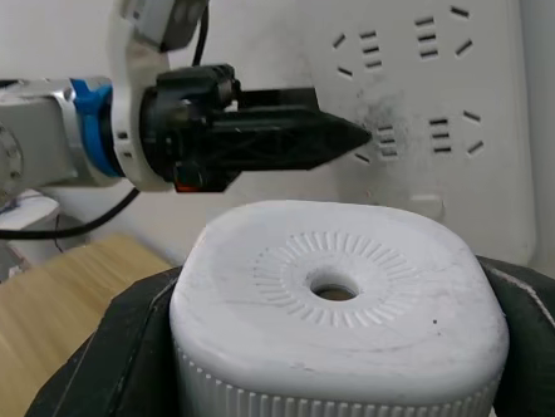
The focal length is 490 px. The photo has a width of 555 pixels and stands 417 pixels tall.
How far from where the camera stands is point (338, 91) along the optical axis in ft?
0.791

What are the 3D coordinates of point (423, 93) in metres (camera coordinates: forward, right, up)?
(0.219, 0.066, 0.052)

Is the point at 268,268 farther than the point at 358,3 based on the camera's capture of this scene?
No

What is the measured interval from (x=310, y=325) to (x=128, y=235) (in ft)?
2.117

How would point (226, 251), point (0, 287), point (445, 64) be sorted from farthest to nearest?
point (0, 287) > point (445, 64) > point (226, 251)

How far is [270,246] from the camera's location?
9.4 cm

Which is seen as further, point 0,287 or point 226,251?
point 0,287

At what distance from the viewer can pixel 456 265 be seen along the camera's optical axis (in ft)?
0.287

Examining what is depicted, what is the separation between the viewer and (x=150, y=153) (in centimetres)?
24.5

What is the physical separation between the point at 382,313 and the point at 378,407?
0.016m

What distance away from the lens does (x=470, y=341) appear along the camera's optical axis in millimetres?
69

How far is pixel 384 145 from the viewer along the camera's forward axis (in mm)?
240

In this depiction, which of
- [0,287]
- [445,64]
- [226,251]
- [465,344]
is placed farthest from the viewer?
[0,287]

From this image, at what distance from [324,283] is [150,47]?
18.5cm

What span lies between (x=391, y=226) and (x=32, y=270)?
637 millimetres

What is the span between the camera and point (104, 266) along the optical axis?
614 millimetres

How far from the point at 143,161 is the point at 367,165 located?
11.4 centimetres

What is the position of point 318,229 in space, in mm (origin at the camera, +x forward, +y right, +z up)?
(102, 9, -4)

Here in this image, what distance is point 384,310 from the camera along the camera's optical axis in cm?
7.7

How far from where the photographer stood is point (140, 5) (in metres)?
0.221

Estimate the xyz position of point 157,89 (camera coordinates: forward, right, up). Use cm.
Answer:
(24.0, -5.9, 5.8)

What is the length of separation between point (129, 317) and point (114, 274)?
0.554 m
